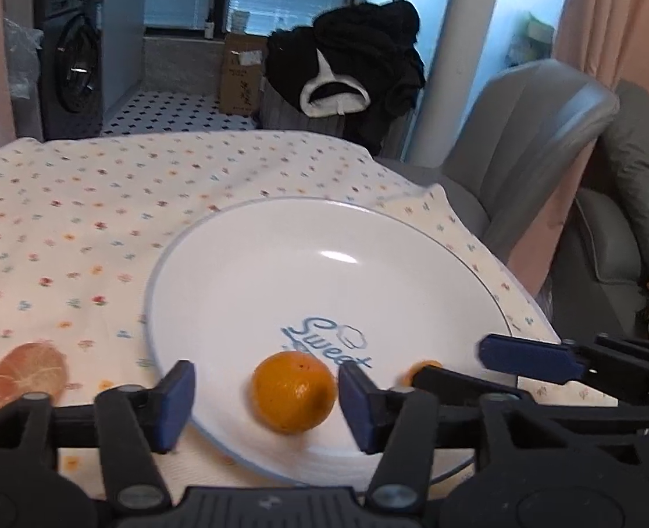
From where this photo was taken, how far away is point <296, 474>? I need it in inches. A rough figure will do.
The depth is 6 inches.
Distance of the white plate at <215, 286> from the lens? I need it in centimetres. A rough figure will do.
Its depth is about 25 centimetres.
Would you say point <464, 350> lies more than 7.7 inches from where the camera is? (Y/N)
Y
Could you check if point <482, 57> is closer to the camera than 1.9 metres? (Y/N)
Y
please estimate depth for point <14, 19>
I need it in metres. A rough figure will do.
Maybe 0.98 metres.
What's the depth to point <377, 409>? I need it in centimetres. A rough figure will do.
It's about 11 centimetres away.
